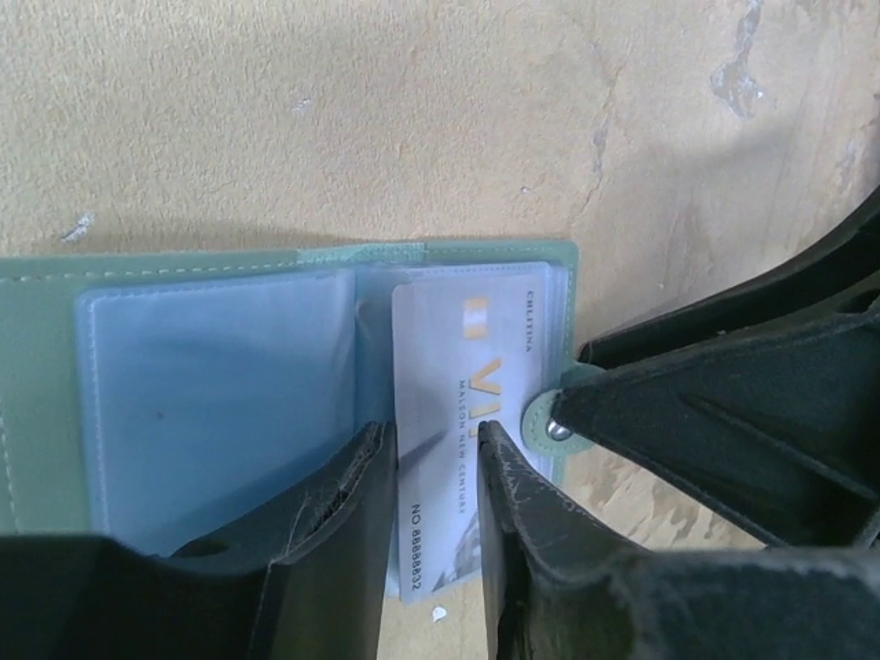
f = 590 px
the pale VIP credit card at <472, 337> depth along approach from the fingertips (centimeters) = 2.6
